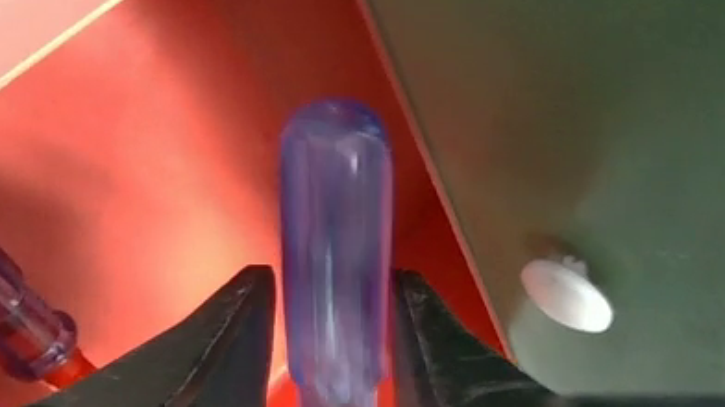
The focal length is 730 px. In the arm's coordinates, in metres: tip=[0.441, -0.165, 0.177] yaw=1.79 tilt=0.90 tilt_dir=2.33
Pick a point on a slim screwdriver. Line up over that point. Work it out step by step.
Slim screwdriver: pixel (333, 289)
Going straight down, the gripper lands at: (330, 284)
Offset right in the picture ≈ -0.007 m
Offset up in the picture ≈ 0.006 m
Picture right, in the arm's axes = (cos(yaw), sin(yaw)) = (cos(1.79), sin(1.79)) = (-0.217, 0.976)
Picture up, in the arm's axes = (-sin(yaw), cos(yaw)) = (-0.976, -0.217)
Move = offset right × picture right + offset up × picture up = -0.007 × (-0.217, 0.976) + 0.006 × (-0.976, -0.217) = (-0.004, -0.008) m
Target = tip + move = (0.441, -0.165) + (-0.004, -0.008) = (0.437, -0.173) m
Distance to move = √((-0.004)² + (-0.008)²) = 0.009 m
Lined up before the move (within 0.02 m)? 0.009 < 0.02, so yes
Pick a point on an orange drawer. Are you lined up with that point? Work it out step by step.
Orange drawer: pixel (167, 104)
Going straight down, the gripper lands at: (330, 284)
Offset right in the picture ≈ 0.016 m (measured parallel to the ground, though from here the point appears left of the landing spot)
Offset up in the picture ≈ 0.016 m
Picture right, in the arm's axes = (cos(yaw), sin(yaw)) = (cos(1.79), sin(1.79)) = (-0.217, 0.976)
Picture up, in the arm's axes = (-sin(yaw), cos(yaw)) = (-0.976, -0.217)
Move = offset right × picture right + offset up × picture up = 0.016 × (-0.217, 0.976) + 0.016 × (-0.976, -0.217) = (-0.019, 0.012) m
Target = tip + move = (0.441, -0.165) + (-0.019, 0.012) = (0.422, -0.153) m
Distance to move = √((-0.019)² + 0.012²) = 0.022 m
Lined up (within 0.02 m)? 0.022 ≥ 0.02, so no
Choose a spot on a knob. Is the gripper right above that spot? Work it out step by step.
Knob: pixel (568, 293)
Going straight down, the gripper lands at: (330, 284)
Offset right in the picture ≈ 0.036 m
Offset up in the picture ≈ -0.004 m
Picture right, in the arm's axes = (cos(yaw), sin(yaw)) = (cos(1.79), sin(1.79)) = (-0.217, 0.976)
Picture up, in the arm's axes = (-sin(yaw), cos(yaw)) = (-0.976, -0.217)
Move = offset right × picture right + offset up × picture up = 0.036 × (-0.217, 0.976) + (-0.004) × (-0.976, -0.217) = (-0.004, 0.036) m
Target = tip + move = (0.441, -0.165) + (-0.004, 0.036) = (0.437, -0.129) m
Distance to move = √((-0.004)² + 0.036²) = 0.036 m
Lined up (within 0.02 m)? 0.036 ≥ 0.02, so no
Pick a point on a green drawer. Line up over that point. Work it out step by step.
Green drawer: pixel (592, 67)
Going straight down, the gripper lands at: (330, 284)
Offset right in the picture ≈ 0.012 m
Offset up in the picture ≈ 0.052 m
Picture right, in the arm's axes = (cos(yaw), sin(yaw)) = (cos(1.79), sin(1.79)) = (-0.217, 0.976)
Picture up, in the arm's axes = (-sin(yaw), cos(yaw)) = (-0.976, -0.217)
Move = offset right × picture right + offset up × picture up = 0.012 × (-0.217, 0.976) + 0.052 × (-0.976, -0.217) = (-0.053, 0.000) m
Target = tip + move = (0.441, -0.165) + (-0.053, 0.000) = (0.388, -0.165) m
Distance to move = √((-0.053)² + 0.000²) = 0.053 m
Lined up before the move (within 0.02 m)? 0.053 ≥ 0.02, so no
